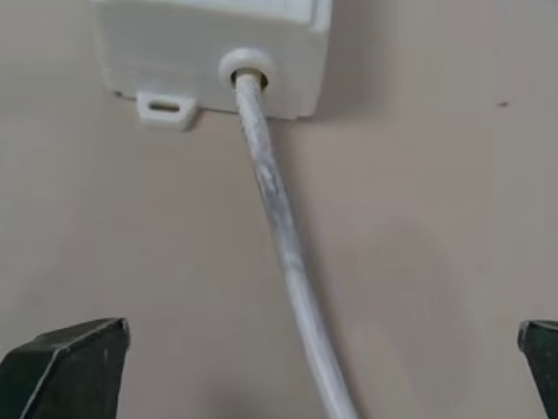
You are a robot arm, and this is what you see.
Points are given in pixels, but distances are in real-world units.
The point at (x=44, y=418) and the point at (x=67, y=344) sit about 1.3 centimeters from each other.
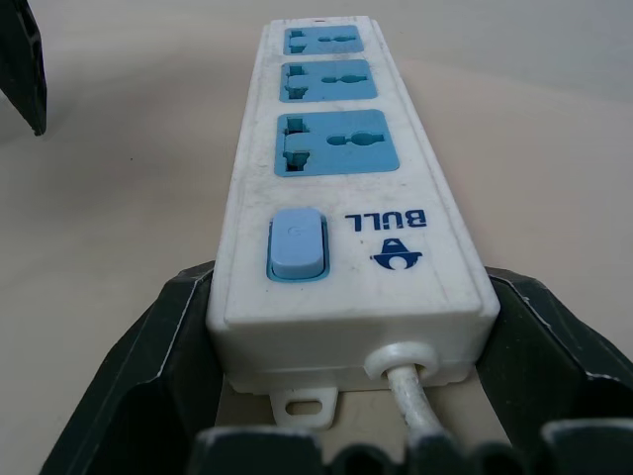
The point at (x=380, y=314) and the point at (x=324, y=274) sit about 1.3 centimeters from each other.
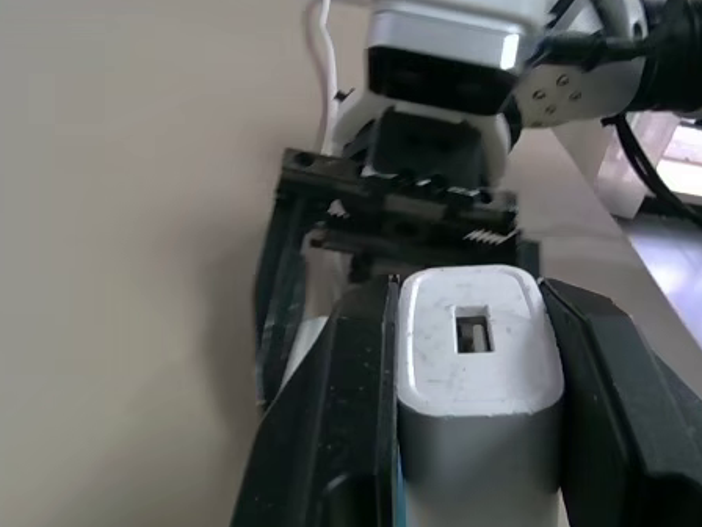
The point at (x=505, y=487) and the point at (x=522, y=410) sit about 1.2 centimeters from each other.
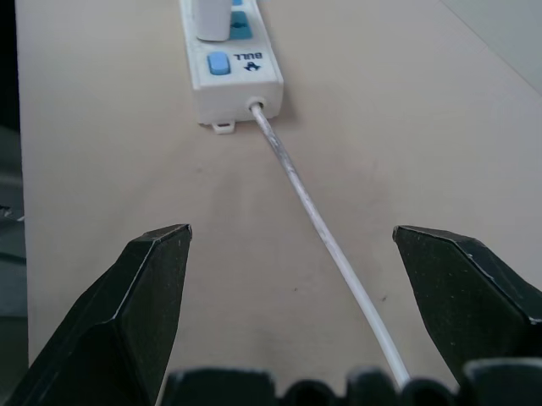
The point at (x=247, y=22) and the point at (x=304, y=191) sit about 13.4 centimeters from each other.
